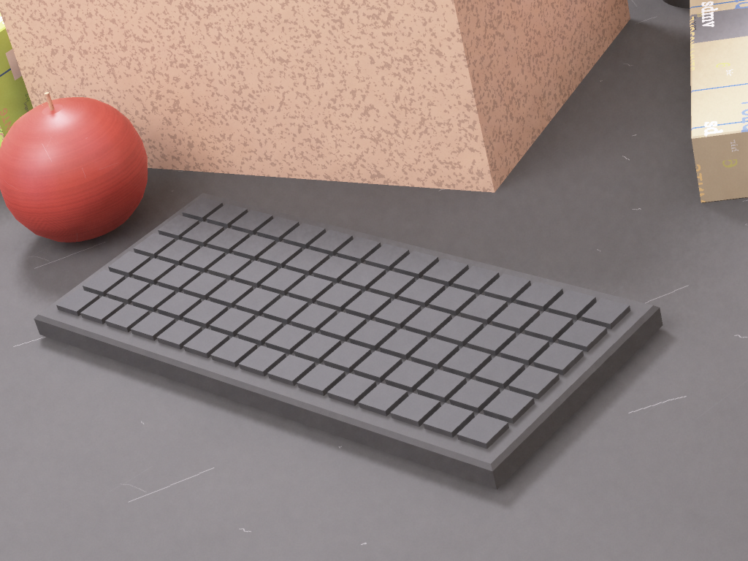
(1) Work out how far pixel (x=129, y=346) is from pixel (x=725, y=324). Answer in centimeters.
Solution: 29.1
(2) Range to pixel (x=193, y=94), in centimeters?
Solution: 112.0
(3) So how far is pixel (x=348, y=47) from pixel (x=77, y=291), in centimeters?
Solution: 19.1
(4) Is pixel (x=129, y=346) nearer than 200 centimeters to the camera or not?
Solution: Yes
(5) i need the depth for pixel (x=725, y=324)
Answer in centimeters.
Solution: 91.2
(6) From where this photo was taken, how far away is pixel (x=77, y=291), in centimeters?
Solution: 103.2
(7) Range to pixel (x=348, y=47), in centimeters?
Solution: 104.9
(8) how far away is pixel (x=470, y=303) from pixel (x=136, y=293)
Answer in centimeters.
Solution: 18.4
